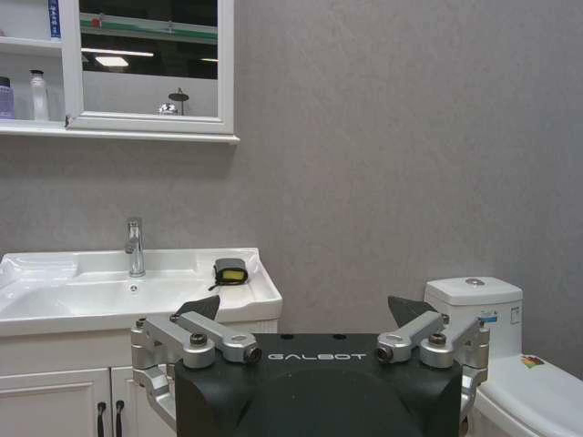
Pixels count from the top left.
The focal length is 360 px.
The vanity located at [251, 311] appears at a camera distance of 2.7 feet.
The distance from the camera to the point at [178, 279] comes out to 3.8 feet.
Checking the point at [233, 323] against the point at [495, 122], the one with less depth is the point at [233, 323].
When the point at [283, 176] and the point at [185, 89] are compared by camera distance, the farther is the point at [283, 176].
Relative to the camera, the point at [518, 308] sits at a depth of 4.5 feet.
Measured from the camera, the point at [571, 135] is 4.9 feet away.
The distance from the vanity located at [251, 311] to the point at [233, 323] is 0.2 feet.
